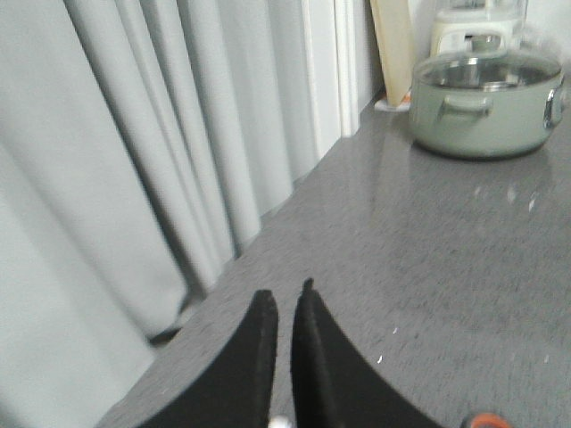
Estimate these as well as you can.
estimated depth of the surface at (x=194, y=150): 524 millimetres
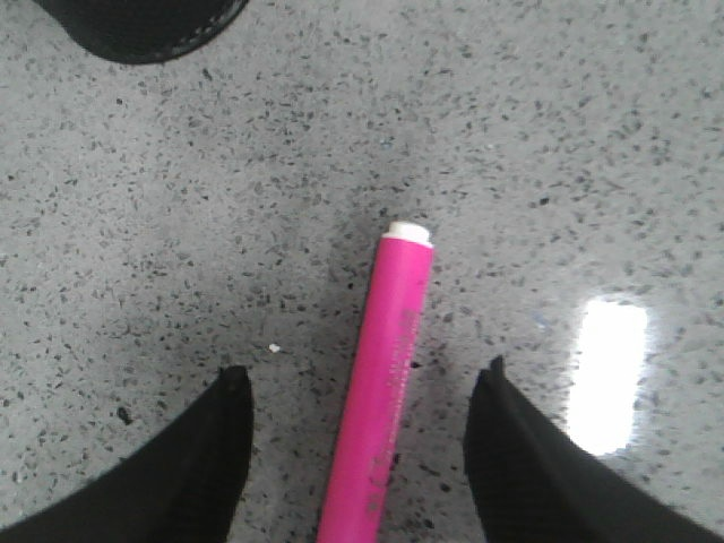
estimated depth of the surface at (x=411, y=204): 170 millimetres
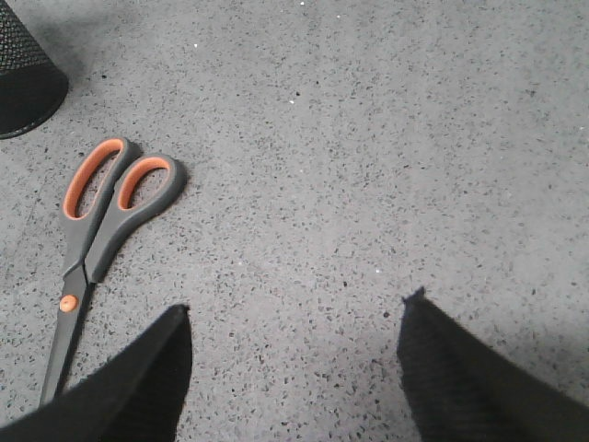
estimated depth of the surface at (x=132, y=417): 75 millimetres
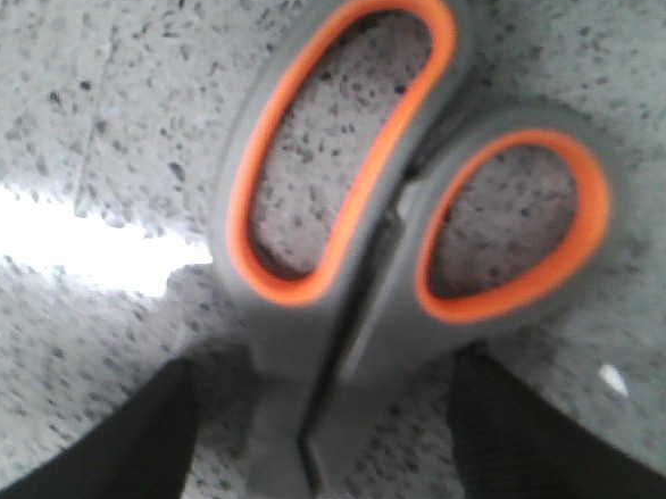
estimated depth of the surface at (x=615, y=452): 77 millimetres
